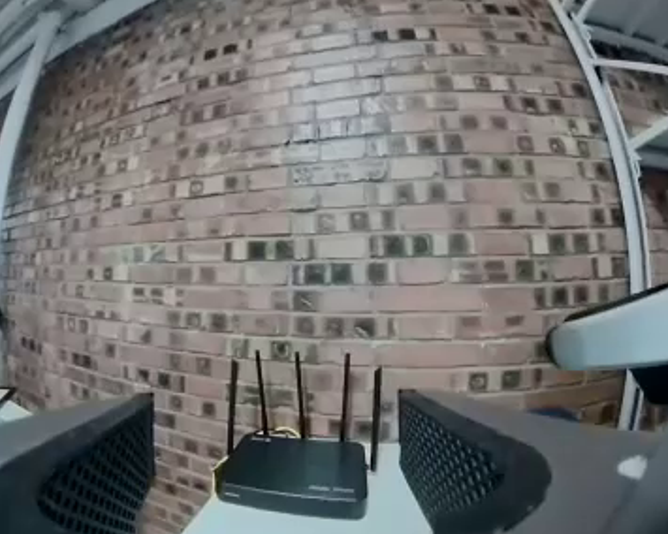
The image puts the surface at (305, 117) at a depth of 67.9 cm.
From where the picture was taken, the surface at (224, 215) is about 67.9 cm away.
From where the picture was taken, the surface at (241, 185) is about 68.1 cm away.
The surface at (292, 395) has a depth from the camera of 63.0 cm.
